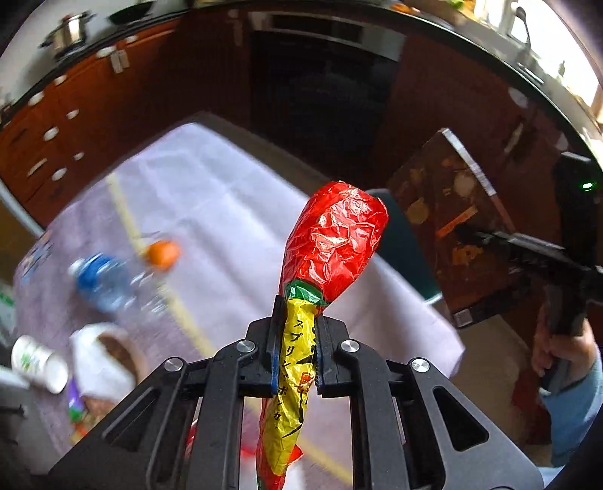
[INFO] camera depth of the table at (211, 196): 31.9 centimeters
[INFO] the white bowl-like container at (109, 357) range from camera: 17.3 centimeters
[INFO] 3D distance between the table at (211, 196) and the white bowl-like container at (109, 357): 25.9 centimeters
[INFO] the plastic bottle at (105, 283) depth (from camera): 18.5 centimeters
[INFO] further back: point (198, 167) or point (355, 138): Point (355, 138)
